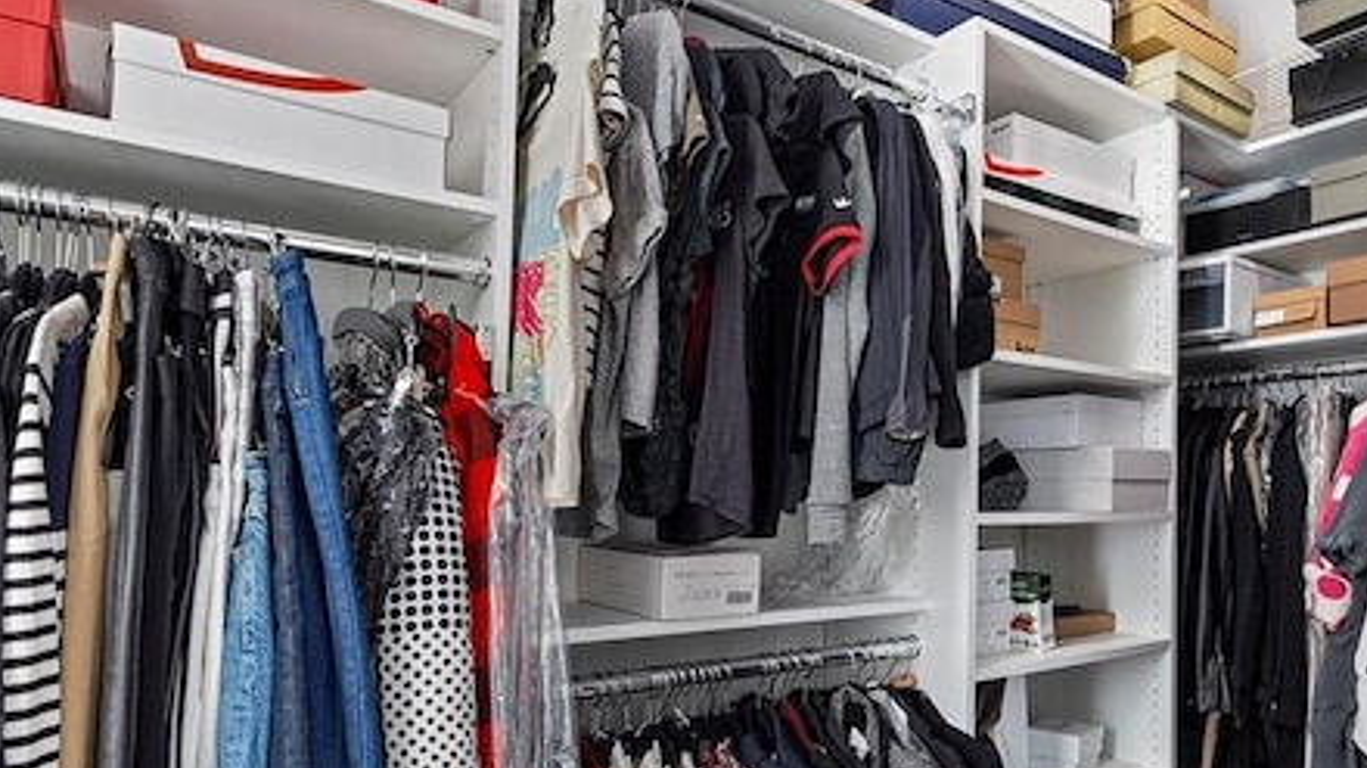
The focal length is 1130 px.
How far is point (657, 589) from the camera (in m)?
1.423
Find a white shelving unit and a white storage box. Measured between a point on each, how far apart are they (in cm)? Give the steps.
White shelving unit: at (1088, 555), depth ≈ 224.2 cm
White storage box: at (274, 110), depth ≈ 117.5 cm
Gap across the image ≈ 118.6 cm
Depth gap = 224.2 - 117.5 = 106.7 cm
Distance = √(gap across the image² + depth gap²) = √(118.6² + 106.7²) = 159.5 cm
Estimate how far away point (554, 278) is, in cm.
125.1
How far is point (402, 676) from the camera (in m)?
1.062
